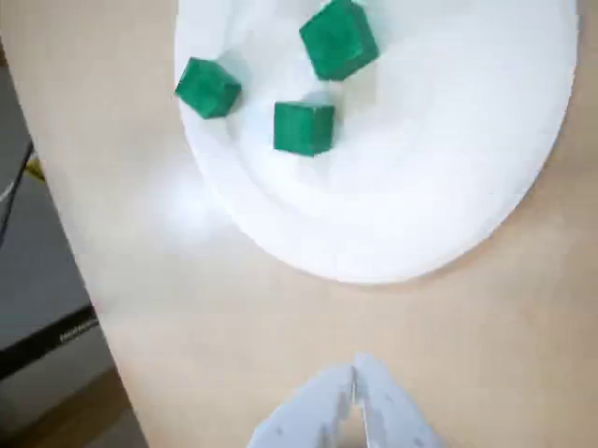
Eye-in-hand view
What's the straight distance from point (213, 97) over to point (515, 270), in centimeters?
My estimate is 18.4 cm.
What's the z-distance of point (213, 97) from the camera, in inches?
I'd estimate 7.5 in.
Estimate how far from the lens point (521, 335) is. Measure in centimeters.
Estimated at 16.7 cm.
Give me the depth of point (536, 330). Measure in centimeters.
Point (536, 330) sits about 16.2 cm away.
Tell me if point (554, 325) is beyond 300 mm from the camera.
no
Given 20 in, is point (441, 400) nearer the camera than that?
yes
